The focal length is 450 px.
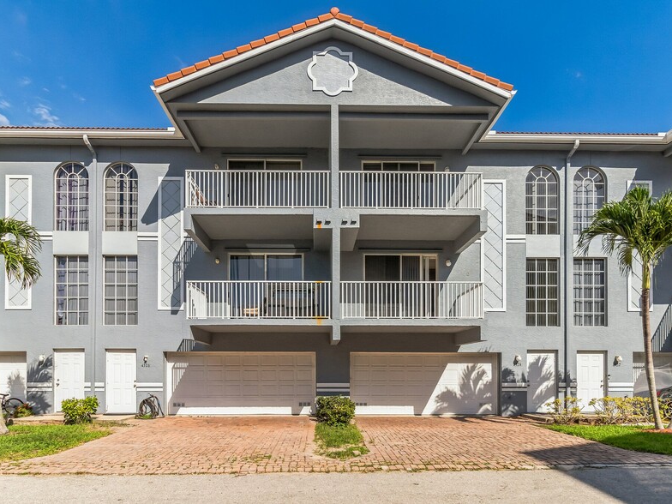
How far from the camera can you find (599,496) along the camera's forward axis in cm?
670

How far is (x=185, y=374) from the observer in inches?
523

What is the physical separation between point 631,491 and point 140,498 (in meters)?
7.34

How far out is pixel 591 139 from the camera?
13.9 meters

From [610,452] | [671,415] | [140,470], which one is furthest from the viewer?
[671,415]

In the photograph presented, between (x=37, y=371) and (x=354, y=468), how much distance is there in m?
10.5

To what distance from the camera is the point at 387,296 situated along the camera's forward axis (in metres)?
13.2

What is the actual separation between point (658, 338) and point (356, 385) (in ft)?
30.5

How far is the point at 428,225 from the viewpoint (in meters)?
12.5

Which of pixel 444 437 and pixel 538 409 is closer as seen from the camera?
pixel 444 437

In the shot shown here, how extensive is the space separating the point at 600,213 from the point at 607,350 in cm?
501

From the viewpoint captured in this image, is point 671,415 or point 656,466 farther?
point 671,415

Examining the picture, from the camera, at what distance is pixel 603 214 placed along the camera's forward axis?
1108 centimetres

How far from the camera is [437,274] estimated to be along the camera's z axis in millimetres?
13750

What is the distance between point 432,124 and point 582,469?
887cm

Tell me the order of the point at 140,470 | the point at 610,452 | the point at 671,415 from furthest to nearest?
1. the point at 671,415
2. the point at 610,452
3. the point at 140,470

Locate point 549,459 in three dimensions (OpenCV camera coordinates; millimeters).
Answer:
(3931, 3843, 8395)

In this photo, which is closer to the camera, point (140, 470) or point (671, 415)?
point (140, 470)

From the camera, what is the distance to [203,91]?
1190cm

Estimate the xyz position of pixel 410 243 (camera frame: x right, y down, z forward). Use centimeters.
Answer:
(225, -28, 1368)

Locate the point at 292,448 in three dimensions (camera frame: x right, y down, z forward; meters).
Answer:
(-0.89, 4.03, 9.11)

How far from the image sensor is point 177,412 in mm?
13138

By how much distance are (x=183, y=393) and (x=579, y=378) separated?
39.3 feet
